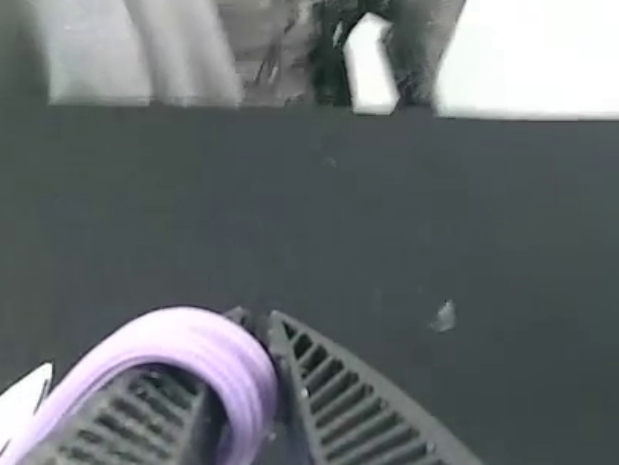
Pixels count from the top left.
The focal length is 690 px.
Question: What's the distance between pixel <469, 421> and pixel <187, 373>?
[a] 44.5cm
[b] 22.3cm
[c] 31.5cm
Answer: [c] 31.5cm

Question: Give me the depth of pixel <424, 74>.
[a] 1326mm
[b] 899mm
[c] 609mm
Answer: [a] 1326mm

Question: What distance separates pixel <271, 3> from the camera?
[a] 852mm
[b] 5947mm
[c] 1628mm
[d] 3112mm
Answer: [c] 1628mm

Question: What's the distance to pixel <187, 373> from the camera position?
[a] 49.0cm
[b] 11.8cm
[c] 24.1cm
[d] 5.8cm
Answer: [b] 11.8cm

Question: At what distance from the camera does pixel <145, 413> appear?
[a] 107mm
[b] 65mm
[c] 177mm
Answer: [a] 107mm

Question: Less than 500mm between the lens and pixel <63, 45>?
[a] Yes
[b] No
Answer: [b] No

